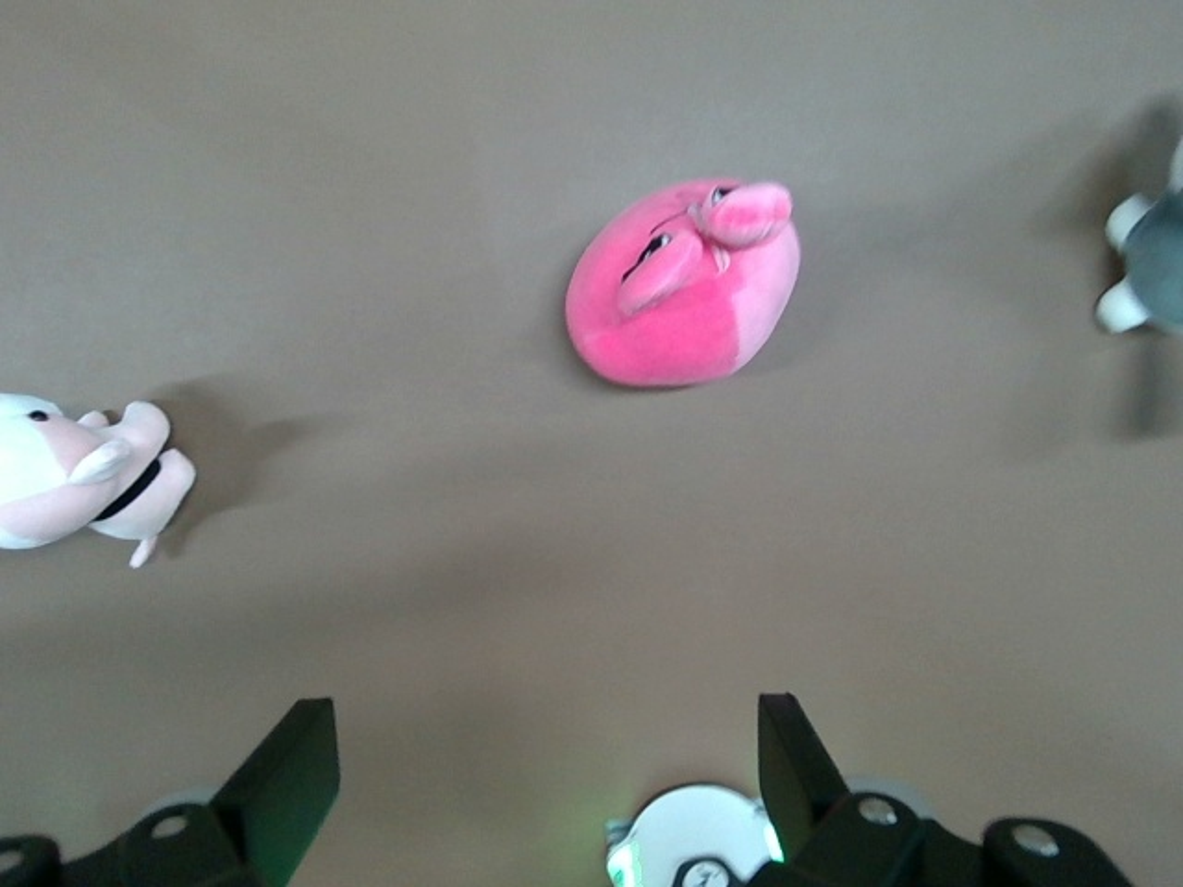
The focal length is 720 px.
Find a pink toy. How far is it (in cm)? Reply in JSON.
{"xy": [682, 298], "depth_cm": 49.7}
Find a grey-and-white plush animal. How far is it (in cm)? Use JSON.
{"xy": [1150, 268], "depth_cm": 57.7}
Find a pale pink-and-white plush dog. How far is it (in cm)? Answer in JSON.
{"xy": [74, 472], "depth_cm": 52.0}
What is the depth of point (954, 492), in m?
0.668
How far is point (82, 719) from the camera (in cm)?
71.0
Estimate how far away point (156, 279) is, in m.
0.629
